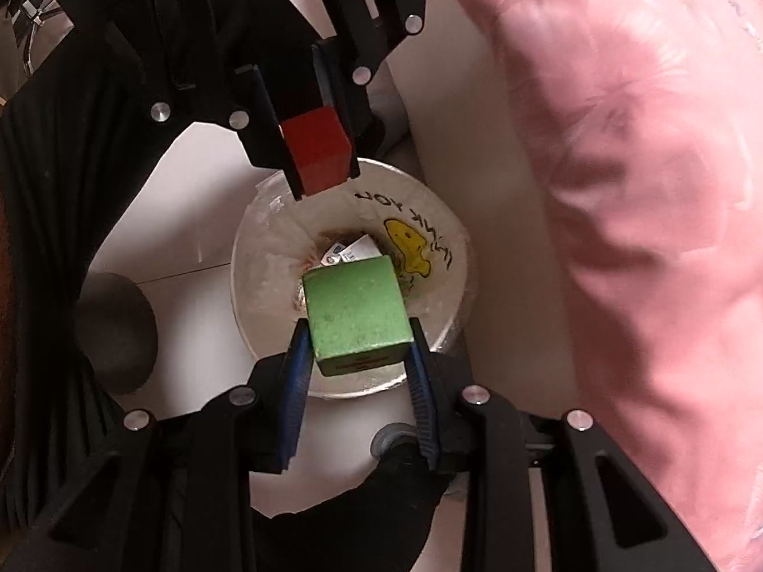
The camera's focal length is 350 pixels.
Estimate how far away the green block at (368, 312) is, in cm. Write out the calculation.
Actual span ≈ 2.9 cm
Edge pixels: (309, 325), (405, 305)
Span in pixels = √((405 - 309)² + (325 - 305)²) = 98 px
Distance from the camera = focal length × actual span / span in pixels = 350 × 2.9 / 98 = 10.4 cm
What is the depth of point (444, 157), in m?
0.51
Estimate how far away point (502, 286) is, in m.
0.40
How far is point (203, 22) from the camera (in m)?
0.08
